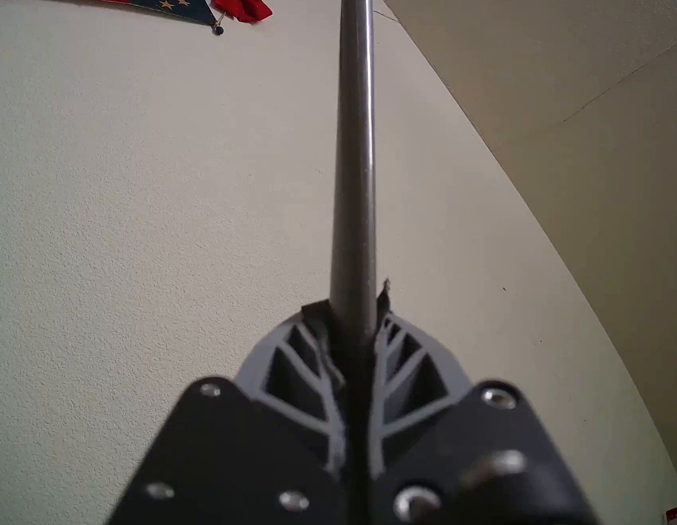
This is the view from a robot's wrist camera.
The surface at <567, 288> nearer to the lens than the surface at <249, 93>? Return a boolean.
false

Which is farther from the spot the photo was taken from, the surface at <555, 247> or the surface at <606, 59>?
the surface at <555, 247>

Say which is more distant from the camera: the surface at <644, 134> or the surface at <465, 99>.
the surface at <465, 99>

The surface at <170, 364> is less than 4 ft from camera, true? Return a boolean.
true

